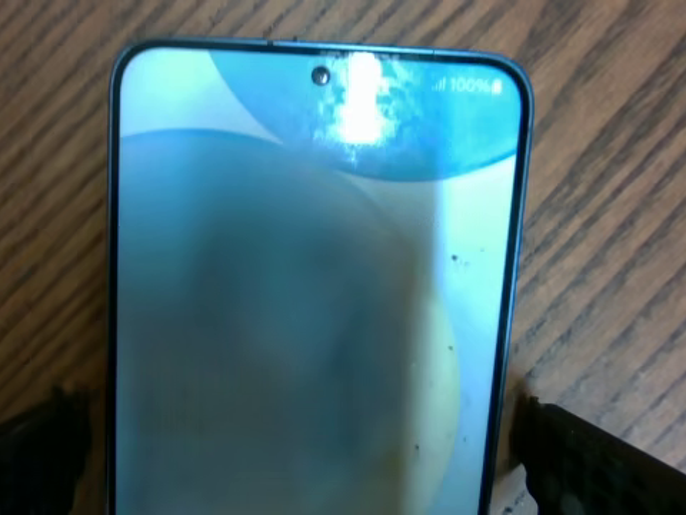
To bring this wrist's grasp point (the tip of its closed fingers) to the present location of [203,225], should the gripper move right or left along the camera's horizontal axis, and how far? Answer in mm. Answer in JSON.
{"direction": "left", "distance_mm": 17}

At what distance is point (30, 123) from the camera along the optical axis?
0.088 m

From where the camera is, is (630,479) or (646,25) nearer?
(630,479)

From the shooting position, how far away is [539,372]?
0.331 feet

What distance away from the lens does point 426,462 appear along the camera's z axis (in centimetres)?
9.2

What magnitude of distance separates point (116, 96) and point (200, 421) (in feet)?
0.205

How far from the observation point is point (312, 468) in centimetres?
9.1

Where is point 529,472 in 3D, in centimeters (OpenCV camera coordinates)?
(3.8, 4.5, 9.9)

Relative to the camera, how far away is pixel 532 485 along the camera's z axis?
0.097 m

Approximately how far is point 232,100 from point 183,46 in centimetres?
1.3

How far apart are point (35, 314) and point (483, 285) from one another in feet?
0.299

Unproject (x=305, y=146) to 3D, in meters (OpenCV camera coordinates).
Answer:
(-0.007, -0.020, 0.083)

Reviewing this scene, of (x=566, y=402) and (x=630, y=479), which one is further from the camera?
(x=566, y=402)

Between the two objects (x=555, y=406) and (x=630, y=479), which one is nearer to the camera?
(x=630, y=479)

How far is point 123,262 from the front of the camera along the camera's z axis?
0.083 meters

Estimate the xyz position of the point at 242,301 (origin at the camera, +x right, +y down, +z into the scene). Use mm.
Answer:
(-19, 8, 85)

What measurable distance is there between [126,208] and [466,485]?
0.085 m

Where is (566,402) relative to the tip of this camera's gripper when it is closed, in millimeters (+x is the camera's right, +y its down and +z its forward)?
(56, -3, 7)

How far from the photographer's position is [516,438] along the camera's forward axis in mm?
102

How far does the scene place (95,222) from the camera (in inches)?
3.59

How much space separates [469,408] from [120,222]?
0.075 m

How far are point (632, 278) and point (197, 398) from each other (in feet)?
0.298

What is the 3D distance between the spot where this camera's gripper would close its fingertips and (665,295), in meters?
0.079

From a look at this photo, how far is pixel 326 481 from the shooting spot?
3.58 inches
